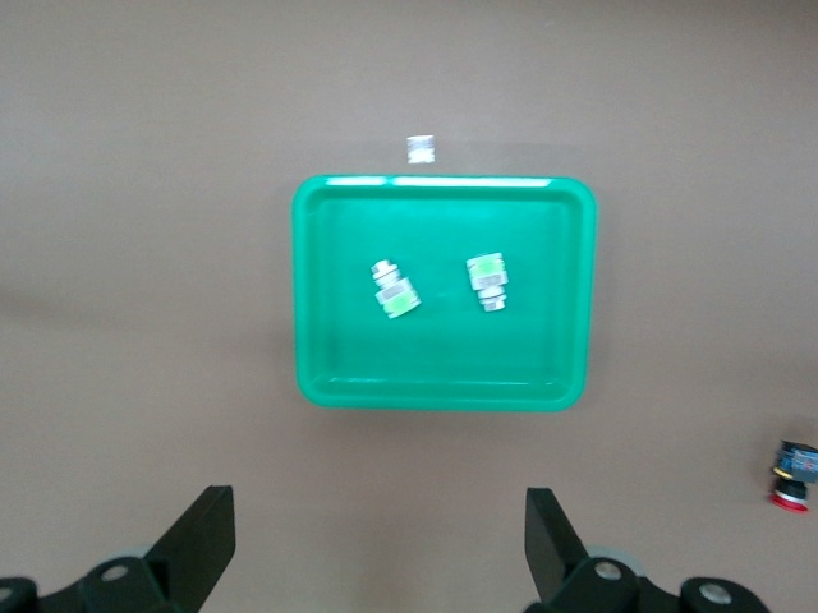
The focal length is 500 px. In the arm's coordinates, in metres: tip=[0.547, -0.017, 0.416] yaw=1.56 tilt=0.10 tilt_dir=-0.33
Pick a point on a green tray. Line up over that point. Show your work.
Green tray: at (447, 356)
Where the gripper would land: (416, 297)
Gap right in the image ≈ 0.037 m
Gap up in the image ≈ -0.075 m
Image right, in the arm's axes = (cos(yaw), sin(yaw)) = (cos(1.56), sin(1.56)) = (0.011, 1.000)
Image up, in the arm's axes = (-sin(yaw), cos(yaw)) = (-1.000, 0.011)
Move = gap right × image right + gap up × image up = 0.037 × (0.011, 1.000) + (-0.075) × (-1.000, 0.011) = (0.075, 0.036) m
Goal = tip + move = (0.547, -0.017) + (0.075, 0.036) = (0.622, 0.019) m
Length of the move = √(0.075² + 0.036²) = 0.083 m
Lined up already (within 0.02 m)? 0.083 ≥ 0.02, so no
